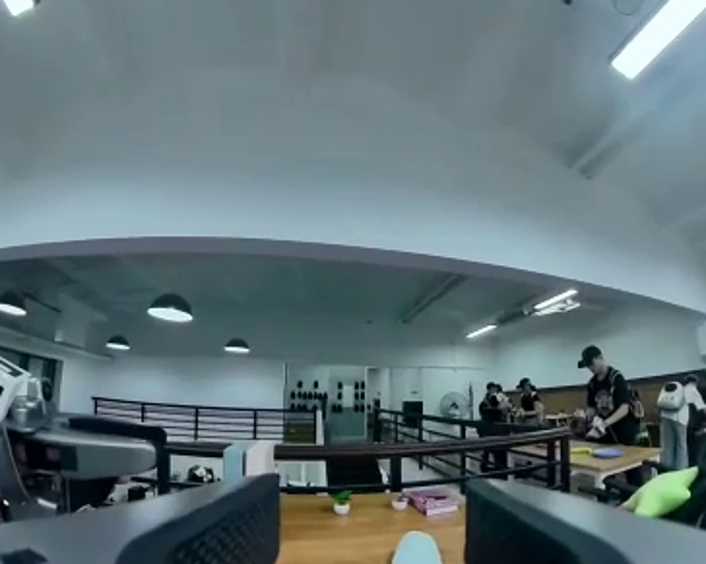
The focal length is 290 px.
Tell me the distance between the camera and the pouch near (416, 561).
roughly 1.8 ft
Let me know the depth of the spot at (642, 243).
roughly 7.9 ft
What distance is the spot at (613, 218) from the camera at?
roughly 8.0 ft
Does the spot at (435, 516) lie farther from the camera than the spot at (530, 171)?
no
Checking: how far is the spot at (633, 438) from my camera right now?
roughly 5.5 ft
